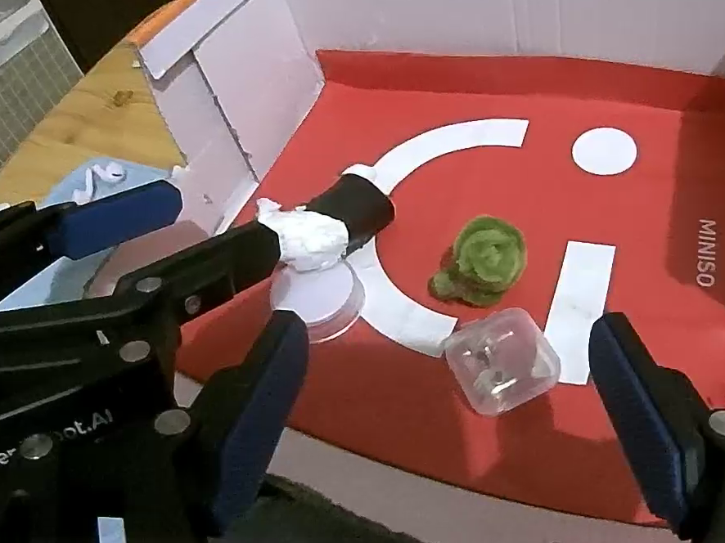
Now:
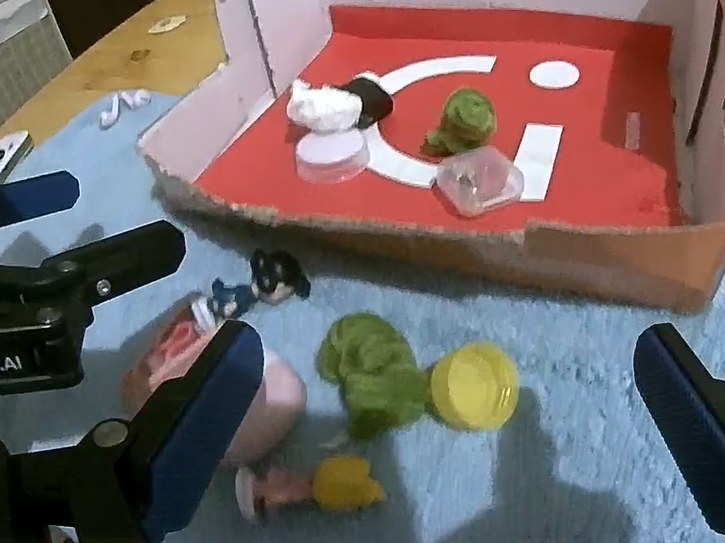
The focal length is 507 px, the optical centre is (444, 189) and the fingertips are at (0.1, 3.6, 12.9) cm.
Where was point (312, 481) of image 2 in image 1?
out of view
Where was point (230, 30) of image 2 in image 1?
[181, 122]
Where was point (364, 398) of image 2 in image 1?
out of view
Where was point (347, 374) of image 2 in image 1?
out of view
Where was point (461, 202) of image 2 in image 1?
[477, 399]
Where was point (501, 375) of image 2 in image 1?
out of view
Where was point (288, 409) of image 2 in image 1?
out of view
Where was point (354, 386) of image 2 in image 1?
out of view
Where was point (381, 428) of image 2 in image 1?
out of view
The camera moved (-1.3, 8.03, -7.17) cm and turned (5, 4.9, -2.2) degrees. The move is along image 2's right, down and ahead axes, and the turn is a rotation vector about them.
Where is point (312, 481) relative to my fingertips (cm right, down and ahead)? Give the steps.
Same point in image 1: out of view, so can't triangulate
Depth ≈ 14.5 cm
Right of the camera ≈ -4.4 cm
Down from the camera ≈ 9.8 cm
Offset = (right, down, depth) - fingertips = (-4.4, 9.8, 14.5) - (0.1, 3.6, 12.9) = (-4.5, 6.2, 1.6) cm
Between the fingers? no
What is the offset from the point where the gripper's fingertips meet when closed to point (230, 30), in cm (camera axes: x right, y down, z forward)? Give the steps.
Same point in image 1: (181, 122)
Lens distortion: too large to triangulate
Depth ≈ 28.6 cm
Right of the camera ≈ -13.4 cm
Down from the camera ≈ -10.0 cm
Offset = (right, down, depth) - fingertips = (-13.4, -10.0, 28.6) - (0.1, 3.6, 12.9) = (-13.5, -13.6, 15.7) cm
Between the fingers? no
